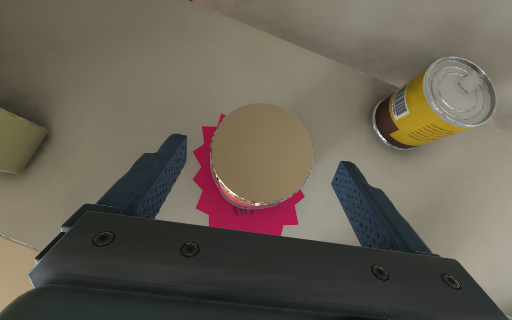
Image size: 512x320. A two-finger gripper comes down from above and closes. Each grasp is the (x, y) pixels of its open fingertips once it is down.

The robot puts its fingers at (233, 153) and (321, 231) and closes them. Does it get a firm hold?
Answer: No

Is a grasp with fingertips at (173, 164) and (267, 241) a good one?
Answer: No

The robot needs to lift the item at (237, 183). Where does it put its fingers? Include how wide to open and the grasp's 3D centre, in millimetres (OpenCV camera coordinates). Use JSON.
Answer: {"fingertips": [[208, 133], [308, 189]], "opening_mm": 90, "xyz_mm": [2, 1, 178]}

